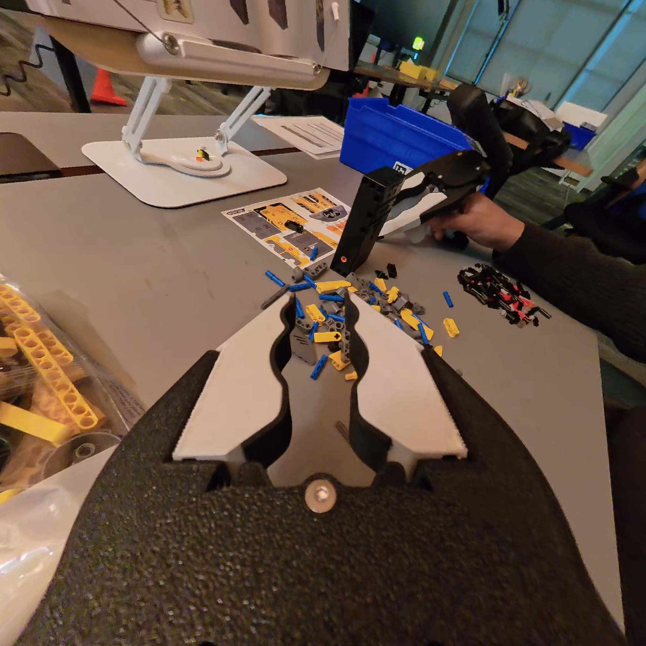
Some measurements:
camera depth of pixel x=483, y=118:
29.6 cm.
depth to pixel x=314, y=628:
3.8 cm.
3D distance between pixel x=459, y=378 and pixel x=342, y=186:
47.5 cm.
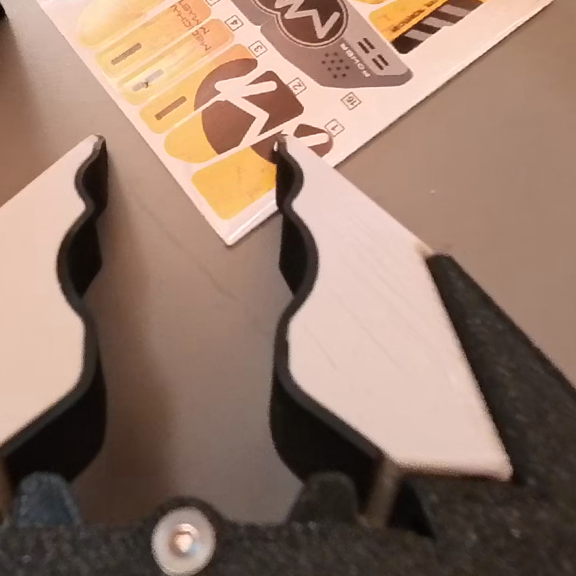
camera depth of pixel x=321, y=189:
11.3 cm.
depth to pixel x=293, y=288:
11.7 cm.
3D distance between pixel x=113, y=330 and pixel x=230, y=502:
5.0 cm.
